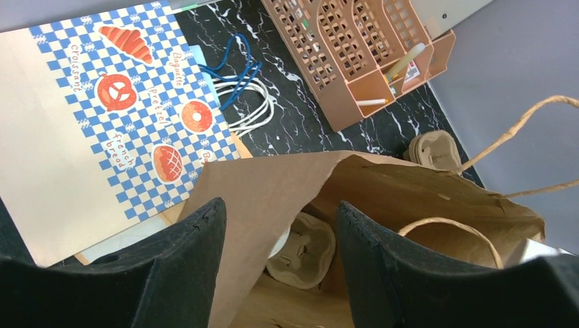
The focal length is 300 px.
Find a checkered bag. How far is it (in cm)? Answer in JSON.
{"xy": [117, 54], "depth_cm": 40.2}
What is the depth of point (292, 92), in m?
0.535
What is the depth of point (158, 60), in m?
0.418
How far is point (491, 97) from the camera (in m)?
0.631
